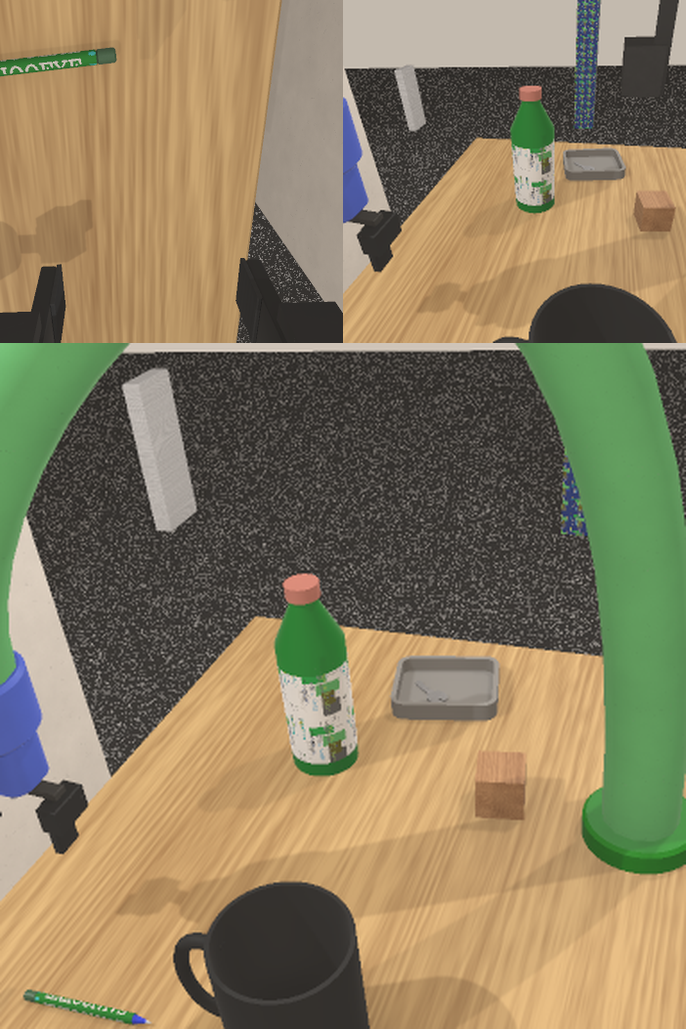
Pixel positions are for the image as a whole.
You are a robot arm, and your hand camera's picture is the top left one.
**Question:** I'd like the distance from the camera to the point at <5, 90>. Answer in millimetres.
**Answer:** Approx. 215 millimetres

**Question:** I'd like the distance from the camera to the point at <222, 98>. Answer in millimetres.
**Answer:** Approx. 240 millimetres

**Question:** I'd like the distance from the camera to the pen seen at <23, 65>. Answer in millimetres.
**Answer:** Approx. 203 millimetres

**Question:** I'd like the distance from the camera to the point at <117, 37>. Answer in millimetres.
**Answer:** Approx. 214 millimetres

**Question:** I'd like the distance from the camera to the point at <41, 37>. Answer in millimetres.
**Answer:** Approx. 206 millimetres

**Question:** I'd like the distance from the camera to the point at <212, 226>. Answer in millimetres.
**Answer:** Approx. 279 millimetres

